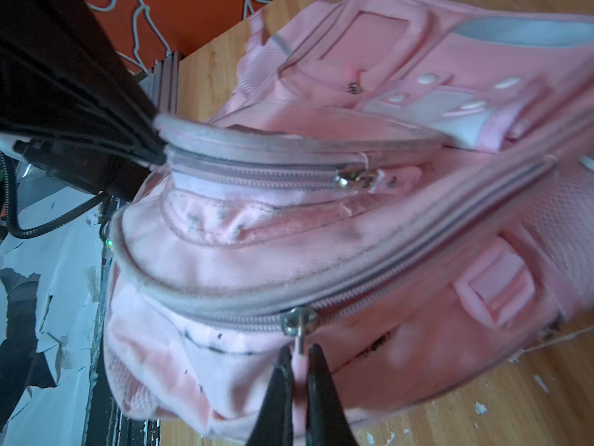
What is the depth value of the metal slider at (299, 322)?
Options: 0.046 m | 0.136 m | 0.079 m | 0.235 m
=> 0.079 m
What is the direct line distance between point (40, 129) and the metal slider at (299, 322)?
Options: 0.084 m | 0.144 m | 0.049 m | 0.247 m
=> 0.144 m
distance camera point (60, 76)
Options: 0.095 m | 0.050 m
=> 0.095 m
